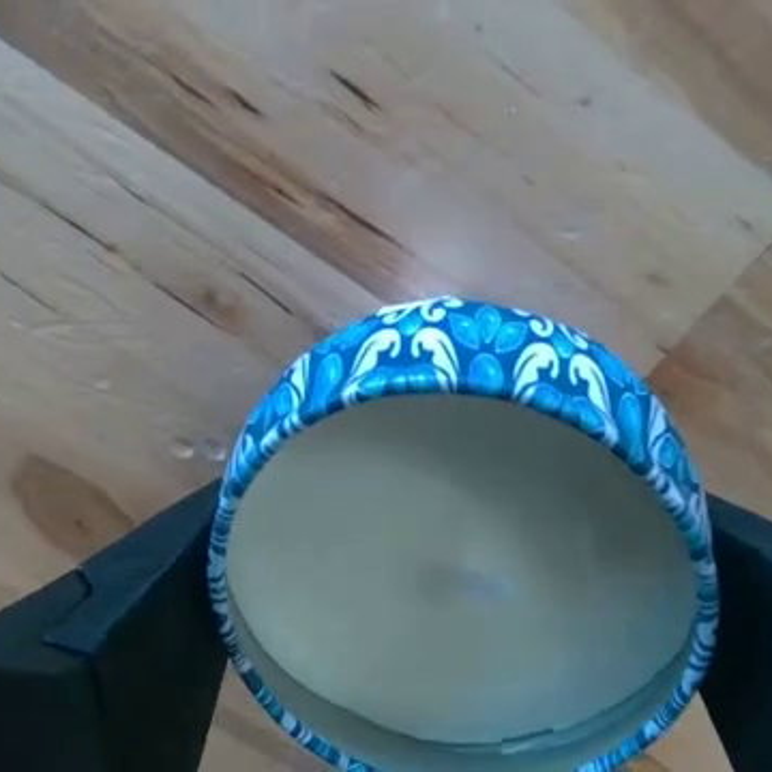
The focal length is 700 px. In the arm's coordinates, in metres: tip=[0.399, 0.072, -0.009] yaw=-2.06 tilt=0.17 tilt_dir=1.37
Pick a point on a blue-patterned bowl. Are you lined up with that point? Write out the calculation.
Blue-patterned bowl: at (462, 535)
Going straight down, the gripper lands at: (462, 506)
Error right in the image ~ 0.000 m
Error up in the image ~ 0.006 m (measured parallel to the ground, though from here the point appears below the landing spot)
Image right, in the arm's axes = (cos(yaw), sin(yaw)) = (cos(-2.06), sin(-2.06)) = (-0.470, -0.883)
Image up, in the arm's axes = (-sin(yaw), cos(yaw)) = (0.883, -0.470)
Move = error right * image right + error up * image up = 0.000 * (-0.470, -0.883) + 0.006 * (0.883, -0.470) = (0.005, -0.003) m
New position = tip + move = (0.399, 0.072) + (0.005, -0.003) = (0.404, 0.069) m
Distance to move = sqrt(0.005**2 + (-0.003)**2) = 0.006 m
Lined up (within 0.02 m)? 0.006 < 0.02, so yes
